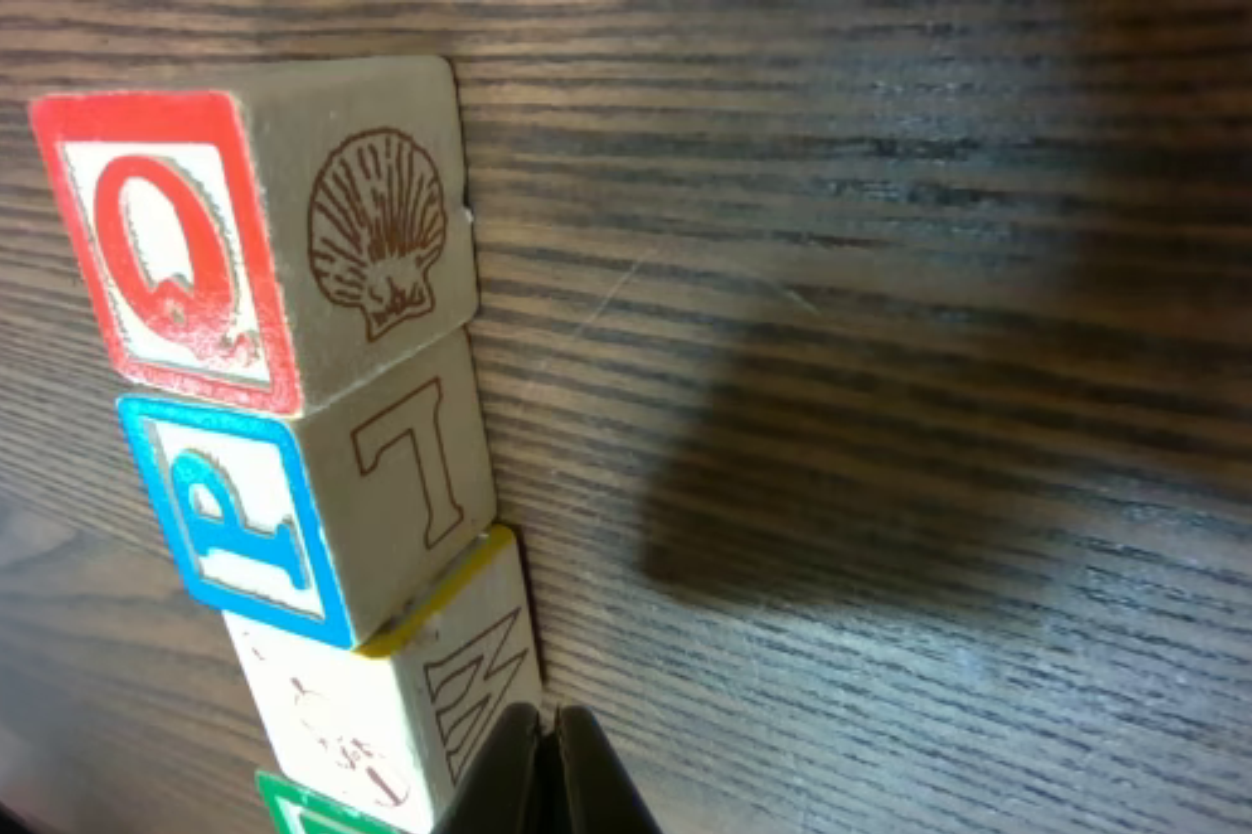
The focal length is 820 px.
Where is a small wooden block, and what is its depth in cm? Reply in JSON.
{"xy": [381, 714], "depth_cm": 10.2}
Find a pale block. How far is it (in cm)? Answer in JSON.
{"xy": [318, 507], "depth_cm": 8.4}
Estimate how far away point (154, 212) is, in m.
0.075
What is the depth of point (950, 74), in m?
0.065
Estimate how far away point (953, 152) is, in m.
0.068
